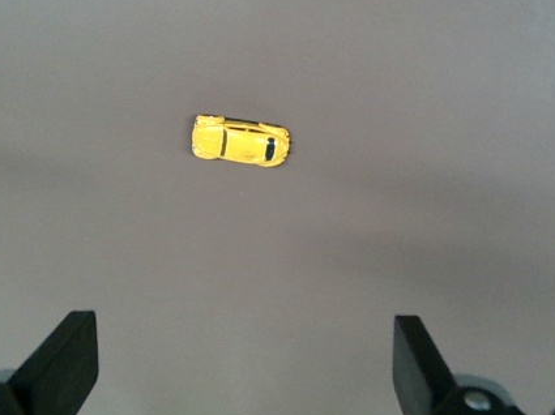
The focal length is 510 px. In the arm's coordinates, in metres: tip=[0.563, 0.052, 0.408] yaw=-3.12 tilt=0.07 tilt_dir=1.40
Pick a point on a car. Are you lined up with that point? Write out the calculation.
Car: pixel (242, 141)
Spot straight below the gripper: (273, 129)
Gap right in the picture ≈ -0.033 m
Gap up in the picture ≈ -0.010 m
Picture right, in the arm's axes = (cos(yaw), sin(yaw)) = (cos(-3.12), sin(-3.12)) = (-1.000, -0.022)
Picture up, in the arm's axes = (-sin(yaw), cos(yaw)) = (0.022, -1.000)
Move = gap right × picture right + gap up × picture up = -0.033 × (-1.000, -0.022) + (-0.010) × (0.022, -1.000) = (0.033, 0.011) m
New position = tip + move = (0.563, 0.052) + (0.033, 0.011) = (0.596, 0.063) m
Distance to move = √(0.033² + 0.011²) = 0.035 m
Lined up (within 0.02 m)? 0.035 ≥ 0.02, so no
